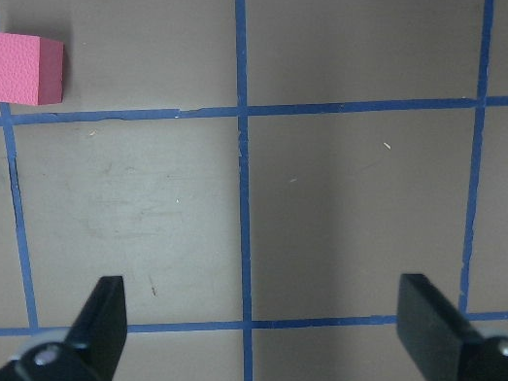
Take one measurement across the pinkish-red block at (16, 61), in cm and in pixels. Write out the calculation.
Real span ~ 5.7 cm
Edges: (12, 102), (19, 35)
Span in pixels = sqrt((19 - 12)**2 + (102 - 35)**2) = 67 px
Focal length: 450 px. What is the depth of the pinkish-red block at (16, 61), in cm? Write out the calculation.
Distance from the camera = focal length * real span / span in pixels = 450 * 5.7 / 67 = 38.3 cm
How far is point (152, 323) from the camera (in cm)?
51.0
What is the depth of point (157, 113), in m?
0.460
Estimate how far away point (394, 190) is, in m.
0.477
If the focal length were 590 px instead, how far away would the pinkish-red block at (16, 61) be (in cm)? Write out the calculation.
Distance from the camera = focal length * real span / span in pixels = 590 * 5.7 / 67 = 50.2 cm
